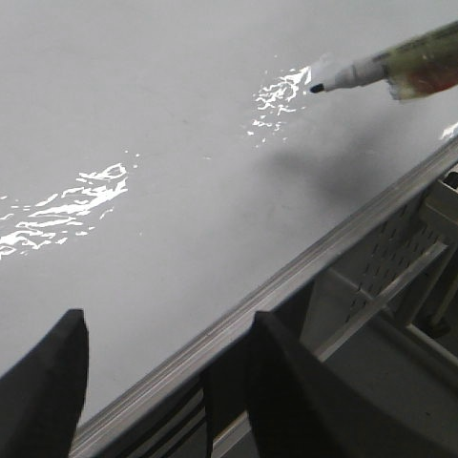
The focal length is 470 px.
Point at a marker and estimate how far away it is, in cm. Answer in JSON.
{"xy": [430, 62], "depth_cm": 23.6}
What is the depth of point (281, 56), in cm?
32.8
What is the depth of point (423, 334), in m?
1.125
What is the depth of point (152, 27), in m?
0.285
